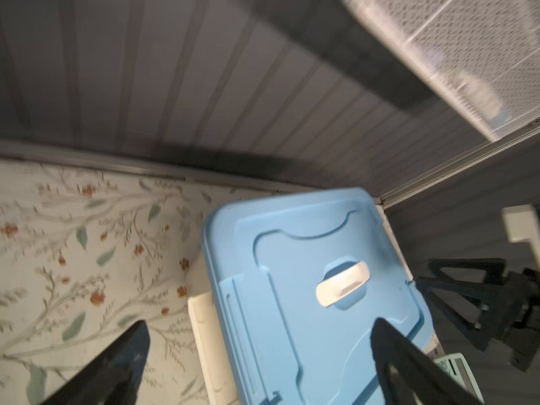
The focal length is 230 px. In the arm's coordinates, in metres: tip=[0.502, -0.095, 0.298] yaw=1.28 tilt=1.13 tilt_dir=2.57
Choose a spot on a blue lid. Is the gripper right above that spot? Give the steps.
Blue lid: pixel (277, 243)
Going straight down, the gripper lands at: (147, 356)
Gap right in the picture ≈ 0.086 m
Gap up in the picture ≈ 0.097 m
Picture right, in the arm's axes = (cos(yaw), sin(yaw)) = (cos(1.28), sin(1.28)) = (0.287, 0.958)
Picture up, in the arm's axes = (-sin(yaw), cos(yaw)) = (-0.958, 0.287)
Move = gap right * picture right + gap up * picture up = 0.086 * (0.287, 0.958) + 0.097 * (-0.958, 0.287) = (-0.068, 0.110) m
Goal = tip + move = (0.502, -0.095) + (-0.068, 0.110) = (0.434, 0.015) m
Length of the move = sqrt((-0.068)^2 + 0.110^2) = 0.129 m
Lined up (within 0.02 m)? 0.129 >= 0.02, so no
